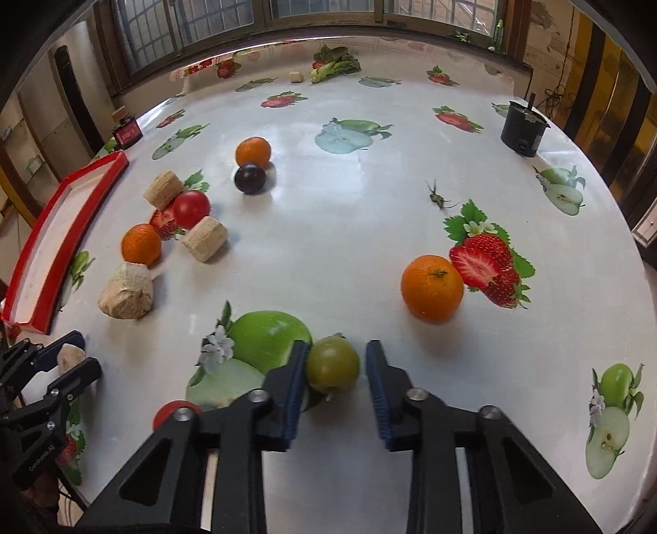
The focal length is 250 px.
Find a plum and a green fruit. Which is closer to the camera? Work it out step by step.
Plum: at (249, 178), depth ~ 18.1 cm
Green fruit: at (333, 364), depth ~ 10.6 cm
Comparison: 10.6 < 18.1
Closer to the camera: green fruit
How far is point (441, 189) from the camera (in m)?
0.19
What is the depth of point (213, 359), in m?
0.13
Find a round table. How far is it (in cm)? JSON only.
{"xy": [329, 247], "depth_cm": 16.4}
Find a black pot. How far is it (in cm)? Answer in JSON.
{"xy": [524, 132], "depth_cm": 21.0}
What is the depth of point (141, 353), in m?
0.13
